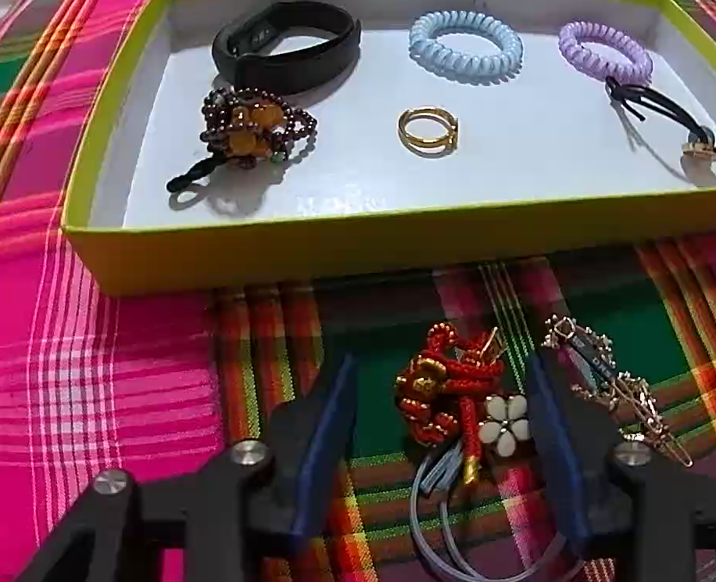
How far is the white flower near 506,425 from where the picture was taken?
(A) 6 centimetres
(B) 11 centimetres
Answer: (B) 11 centimetres
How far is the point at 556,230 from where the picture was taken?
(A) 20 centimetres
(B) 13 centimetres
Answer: (B) 13 centimetres
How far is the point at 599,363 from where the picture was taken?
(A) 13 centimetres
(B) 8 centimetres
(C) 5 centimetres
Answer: (A) 13 centimetres
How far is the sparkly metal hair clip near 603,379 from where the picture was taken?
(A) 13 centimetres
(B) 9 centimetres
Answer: (A) 13 centimetres
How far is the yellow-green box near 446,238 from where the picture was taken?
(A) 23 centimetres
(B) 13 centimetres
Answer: (B) 13 centimetres
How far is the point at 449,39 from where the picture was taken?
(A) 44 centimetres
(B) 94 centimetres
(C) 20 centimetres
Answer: (C) 20 centimetres
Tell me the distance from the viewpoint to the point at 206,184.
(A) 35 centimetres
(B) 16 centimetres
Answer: (B) 16 centimetres
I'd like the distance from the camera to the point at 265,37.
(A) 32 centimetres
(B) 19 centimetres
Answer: (B) 19 centimetres
